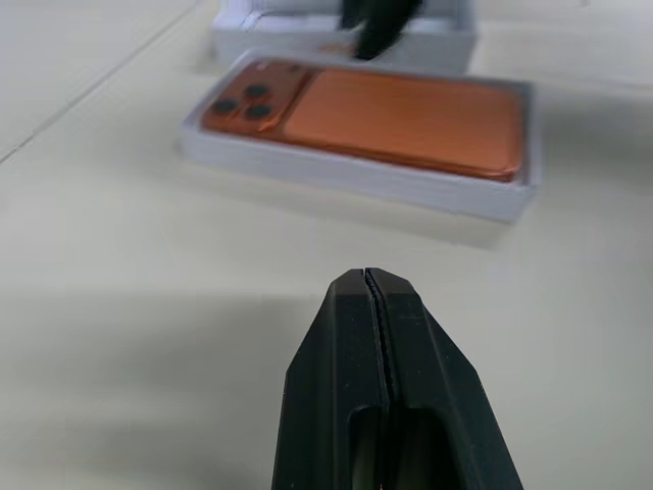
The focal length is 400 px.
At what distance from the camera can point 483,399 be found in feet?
0.20

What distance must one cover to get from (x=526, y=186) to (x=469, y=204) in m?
0.03

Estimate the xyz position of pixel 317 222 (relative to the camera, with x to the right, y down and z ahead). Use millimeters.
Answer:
(-4, -12, 188)

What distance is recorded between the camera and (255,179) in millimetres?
211

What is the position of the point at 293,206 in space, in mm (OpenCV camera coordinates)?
(-16, -19, 196)

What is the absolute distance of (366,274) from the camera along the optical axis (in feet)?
0.28

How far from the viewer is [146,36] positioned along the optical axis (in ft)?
1.08

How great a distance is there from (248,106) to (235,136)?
0.02 meters

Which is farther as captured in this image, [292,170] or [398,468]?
[292,170]

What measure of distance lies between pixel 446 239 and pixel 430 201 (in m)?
0.02

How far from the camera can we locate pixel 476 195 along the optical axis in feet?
0.59

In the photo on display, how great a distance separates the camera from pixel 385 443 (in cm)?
6.0

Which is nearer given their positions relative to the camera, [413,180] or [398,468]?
[398,468]

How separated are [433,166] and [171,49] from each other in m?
0.25

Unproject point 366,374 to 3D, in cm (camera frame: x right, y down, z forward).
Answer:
(0.6, 1.9, 6.0)

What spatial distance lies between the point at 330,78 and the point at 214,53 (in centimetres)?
13.0

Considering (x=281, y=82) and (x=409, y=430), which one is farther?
(x=281, y=82)

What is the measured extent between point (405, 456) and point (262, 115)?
176 millimetres

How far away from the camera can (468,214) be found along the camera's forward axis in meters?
0.19

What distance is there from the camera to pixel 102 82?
0.28 m

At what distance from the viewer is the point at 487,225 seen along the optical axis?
0.605 ft
